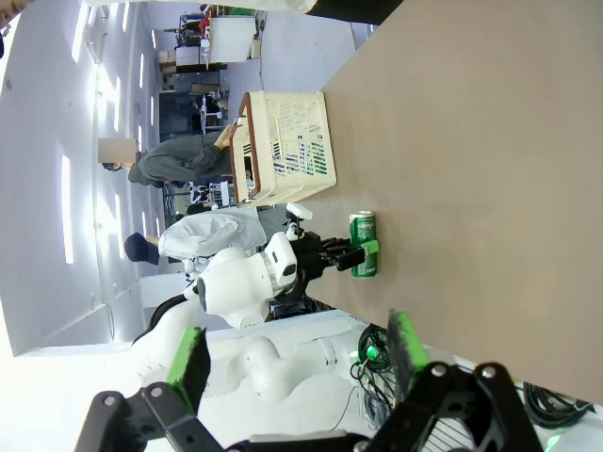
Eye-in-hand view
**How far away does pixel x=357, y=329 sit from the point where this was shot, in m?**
Approx. 1.071 meters.

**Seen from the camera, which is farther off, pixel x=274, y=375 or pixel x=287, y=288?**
Pixel x=274, y=375.

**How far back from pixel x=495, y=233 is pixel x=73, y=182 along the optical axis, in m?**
Approx. 2.624 meters.

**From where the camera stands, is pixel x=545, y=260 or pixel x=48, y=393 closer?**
Pixel x=545, y=260.

